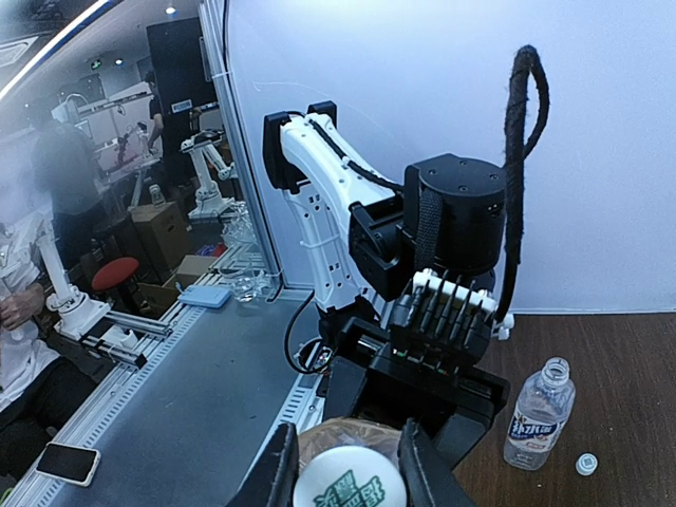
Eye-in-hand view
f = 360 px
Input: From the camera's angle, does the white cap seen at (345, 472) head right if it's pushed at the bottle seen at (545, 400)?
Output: yes
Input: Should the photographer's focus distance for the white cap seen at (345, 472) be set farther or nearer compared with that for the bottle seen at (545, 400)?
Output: nearer
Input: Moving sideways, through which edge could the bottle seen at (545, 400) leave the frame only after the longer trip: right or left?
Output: left
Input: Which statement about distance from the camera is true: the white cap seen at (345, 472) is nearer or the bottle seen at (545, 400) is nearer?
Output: the white cap is nearer
